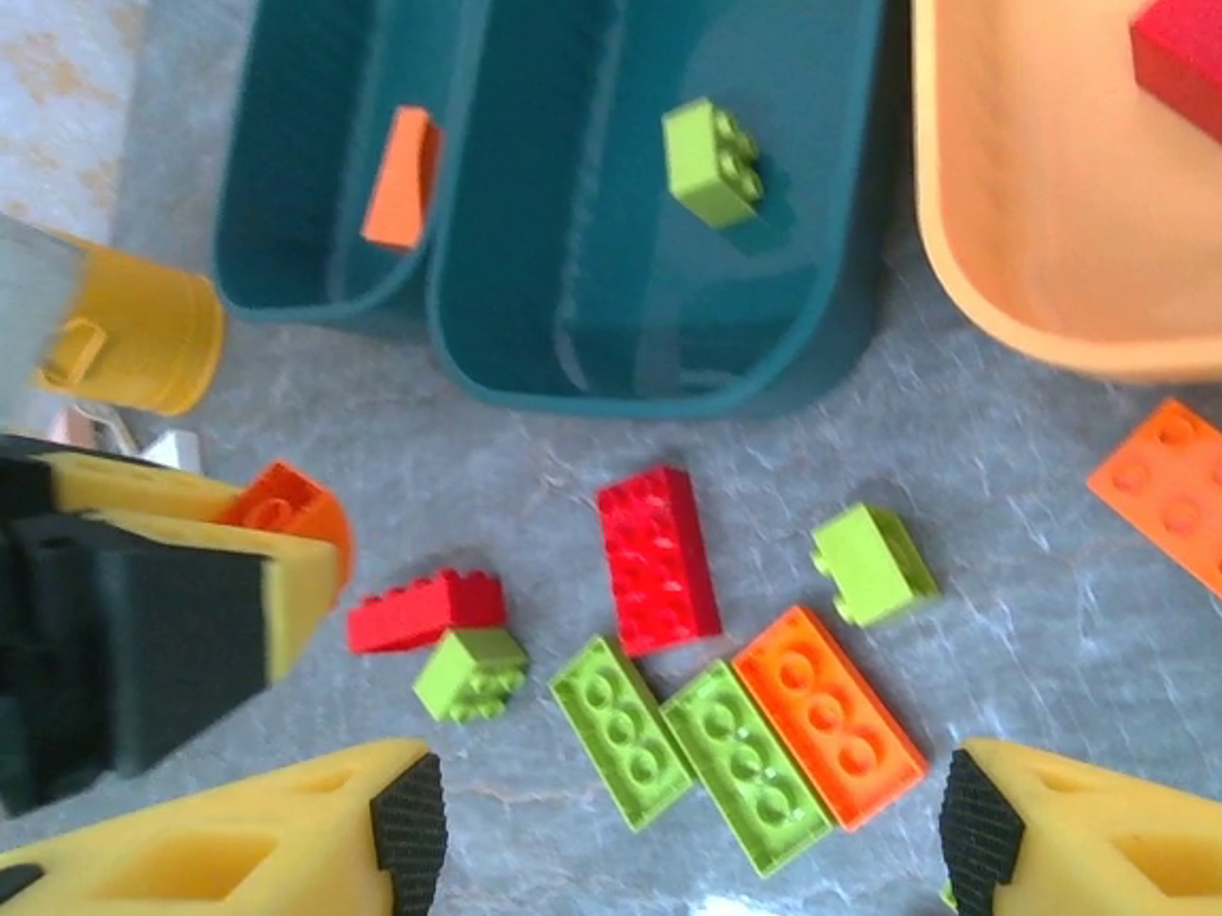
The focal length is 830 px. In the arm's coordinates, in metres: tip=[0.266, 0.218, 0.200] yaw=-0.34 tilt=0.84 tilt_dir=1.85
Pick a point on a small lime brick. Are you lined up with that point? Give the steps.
Small lime brick: at (470, 679)
Going straight down, the gripper lands at: (1026, 684)
Error right in the picture ≈ -0.196 m
Error up in the picture ≈ -0.003 m
Picture right, in the arm's axes = (cos(yaw), sin(yaw)) = (cos(-0.34), sin(-0.34)) = (0.943, -0.333)
Picture up, in the arm's axes = (-sin(yaw), cos(yaw)) = (0.333, 0.943)
Move = error right × picture right + error up × picture up = -0.196 × (0.943, -0.333) + (-0.003) × (0.333, 0.943) = (-0.186, 0.062) m
Goal = tip + move = (0.266, 0.218) + (-0.186, 0.062) = (0.080, 0.280) m
Distance to move = √((-0.186)² + 0.062²) = 0.196 m
Lined up (within 0.02 m)? 0.196 ≥ 0.02, so no
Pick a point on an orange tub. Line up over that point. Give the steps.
Orange tub: at (1116, 247)
Going straight down, the gripper lands at: (1026, 684)
Error right in the picture ≈ 0.037 m
Error up in the picture ≈ 0.127 m
Picture right, in the arm's axes = (cos(yaw), sin(yaw)) = (cos(-0.34), sin(-0.34)) = (0.943, -0.333)
Picture up, in the arm's axes = (-sin(yaw), cos(yaw)) = (0.333, 0.943)
Move = error right × picture right + error up × picture up = 0.037 × (0.943, -0.333) + 0.127 × (0.333, 0.943) = (0.077, 0.107) m
Goal = tip + move = (0.266, 0.218) + (0.077, 0.107) = (0.343, 0.325) m
Distance to move = √(0.077² + 0.107²) = 0.132 m
Lined up to begin with (within 0.02 m)? 0.132 ≥ 0.02, so no
